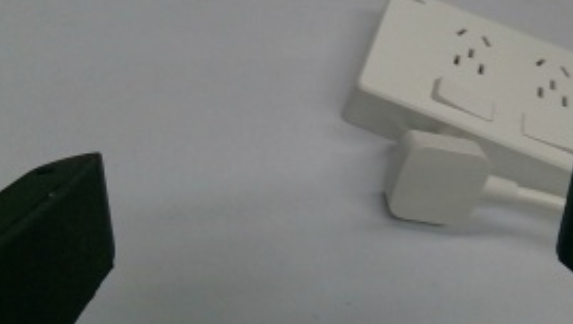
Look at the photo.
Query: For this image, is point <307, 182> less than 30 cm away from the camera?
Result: Yes
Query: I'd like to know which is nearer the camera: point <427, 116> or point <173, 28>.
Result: Of point <427, 116> and point <173, 28>, the one in front from the camera's view is point <427, 116>.
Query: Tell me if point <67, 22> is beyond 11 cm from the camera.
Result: Yes
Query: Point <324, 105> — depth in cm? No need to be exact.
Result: Along the camera's viewing axis, point <324, 105> is 23 cm out.
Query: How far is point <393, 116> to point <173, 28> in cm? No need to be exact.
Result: The distance separating point <393, 116> and point <173, 28> is roughly 12 cm.
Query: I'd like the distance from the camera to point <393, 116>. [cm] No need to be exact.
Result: The distance between the lens and point <393, 116> is 21 cm.
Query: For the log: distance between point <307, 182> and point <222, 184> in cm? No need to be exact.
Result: Taking depth into account, point <307, 182> and point <222, 184> are 4 cm apart.
